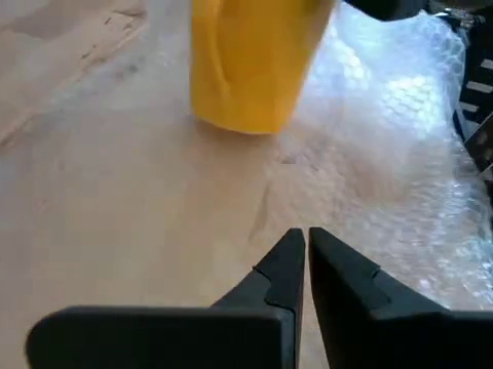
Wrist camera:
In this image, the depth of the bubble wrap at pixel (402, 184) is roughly 9.1 inches.
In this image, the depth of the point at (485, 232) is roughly 8.1 inches.
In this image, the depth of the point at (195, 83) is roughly 8.7 inches.
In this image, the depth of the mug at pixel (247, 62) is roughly 7.9 inches.
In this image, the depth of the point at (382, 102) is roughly 12.0 inches.
